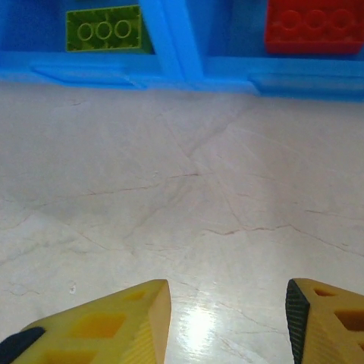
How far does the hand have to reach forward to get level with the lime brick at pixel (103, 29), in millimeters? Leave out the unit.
188
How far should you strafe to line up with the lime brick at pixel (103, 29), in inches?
3.7 left
